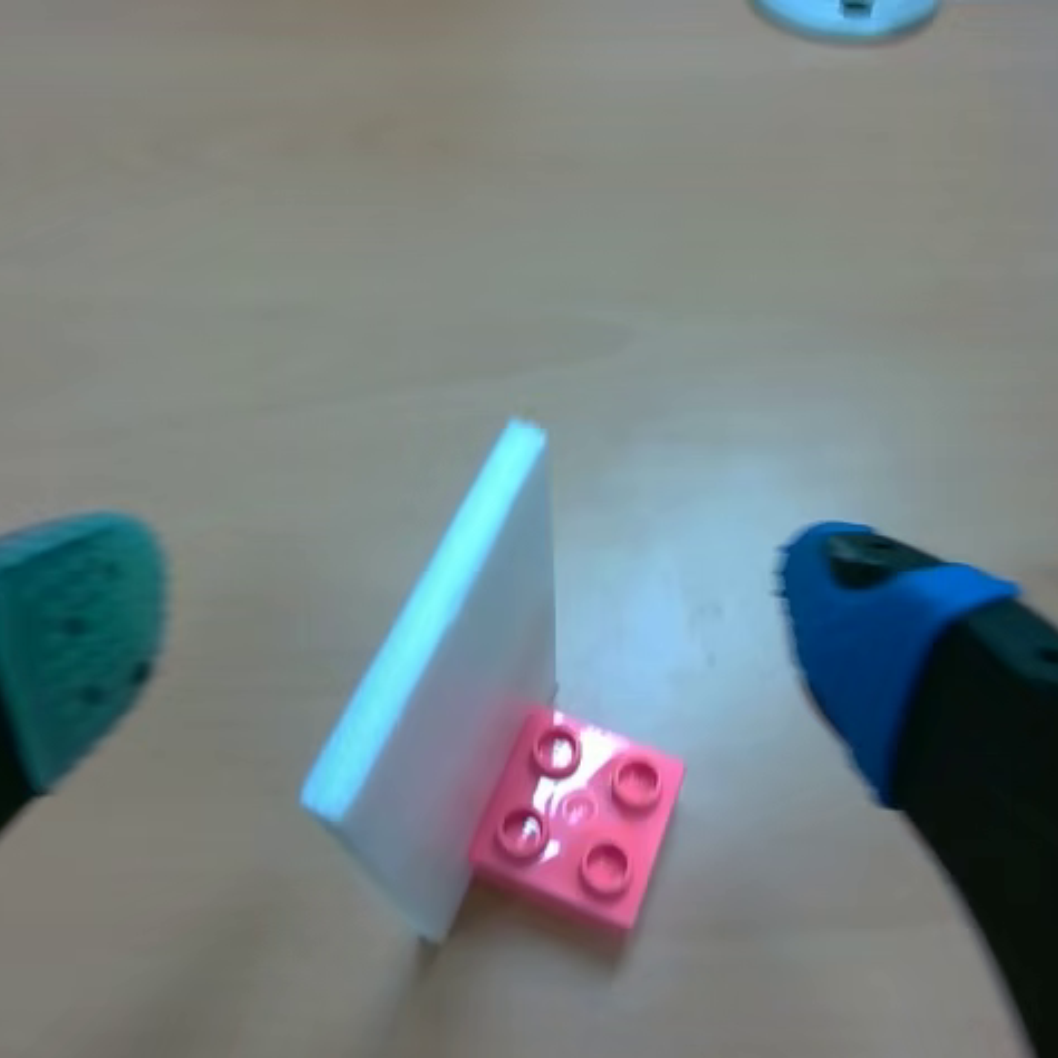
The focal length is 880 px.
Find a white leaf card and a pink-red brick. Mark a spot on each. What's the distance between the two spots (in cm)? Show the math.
White leaf card: at (440, 670), depth ≈ 10.1 cm
Pink-red brick: at (581, 815), depth ≈ 16.0 cm
Difference across the image ≈ 4.0 cm
Depth difference = 16.0 - 10.1 = 5.9 cm
Total distance = √(difference across the image² + depth difference²) = √(4.0² + 5.9²) = 7.1 cm
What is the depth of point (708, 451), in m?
0.23
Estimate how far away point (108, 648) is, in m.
0.11
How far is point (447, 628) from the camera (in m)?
0.10
